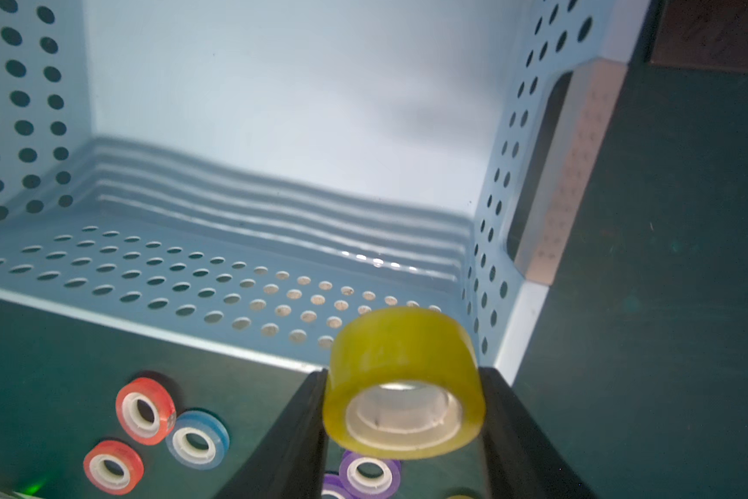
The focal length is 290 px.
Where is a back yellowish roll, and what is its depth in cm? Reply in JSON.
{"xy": [405, 398], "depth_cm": 9.7}
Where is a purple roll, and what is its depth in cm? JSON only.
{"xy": [376, 483], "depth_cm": 26.1}
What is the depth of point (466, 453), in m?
0.249
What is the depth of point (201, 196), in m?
0.205
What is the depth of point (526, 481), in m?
0.062
